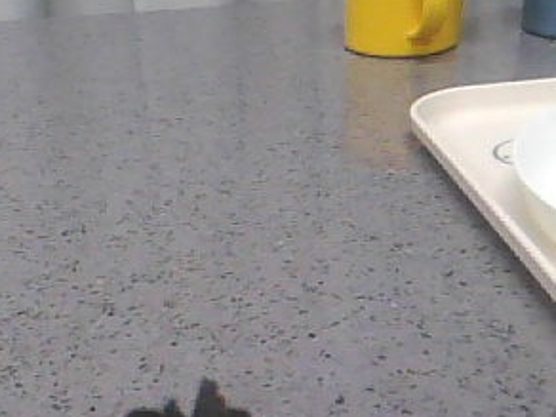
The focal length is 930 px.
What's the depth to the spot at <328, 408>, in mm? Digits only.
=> 245
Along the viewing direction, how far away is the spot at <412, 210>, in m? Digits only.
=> 0.361
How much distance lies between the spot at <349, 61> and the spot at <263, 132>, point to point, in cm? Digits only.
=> 12.9
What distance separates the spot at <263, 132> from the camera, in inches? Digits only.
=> 17.8
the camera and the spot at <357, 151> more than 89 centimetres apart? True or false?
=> false
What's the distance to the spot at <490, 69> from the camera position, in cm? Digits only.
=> 53.3
